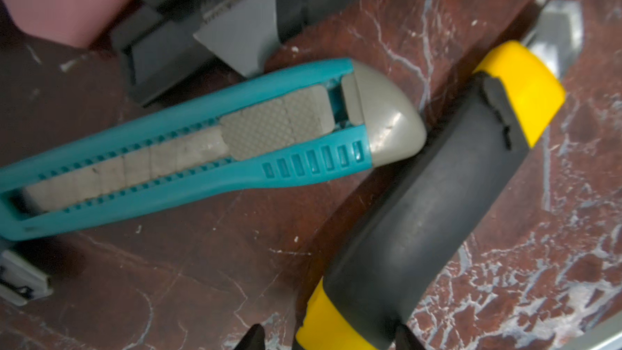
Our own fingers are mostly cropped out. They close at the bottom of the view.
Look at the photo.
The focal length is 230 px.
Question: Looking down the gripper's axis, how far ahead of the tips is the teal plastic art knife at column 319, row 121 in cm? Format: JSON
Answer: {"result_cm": 1.4}

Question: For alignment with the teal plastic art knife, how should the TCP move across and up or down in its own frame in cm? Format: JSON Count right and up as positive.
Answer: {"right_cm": -0.4, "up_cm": 7.7}

